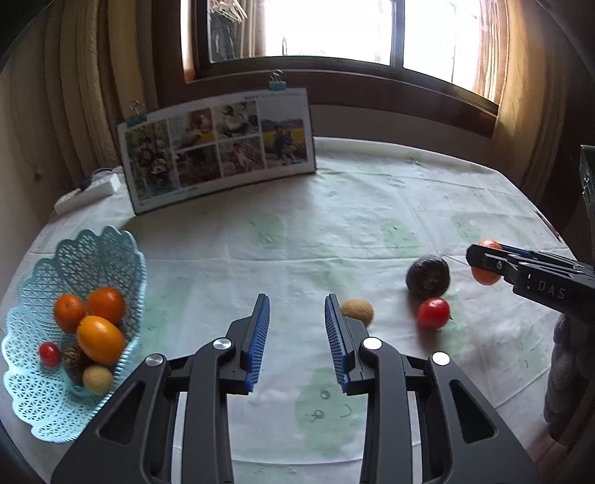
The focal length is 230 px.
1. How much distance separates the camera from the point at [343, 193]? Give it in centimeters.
31.2 cm
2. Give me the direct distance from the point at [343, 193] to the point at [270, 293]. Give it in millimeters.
187 mm
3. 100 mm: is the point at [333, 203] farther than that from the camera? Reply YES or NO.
YES
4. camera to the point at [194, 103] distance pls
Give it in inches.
9.9 in
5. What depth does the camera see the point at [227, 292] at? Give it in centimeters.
19.0 cm
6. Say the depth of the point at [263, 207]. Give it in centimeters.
28.5 cm
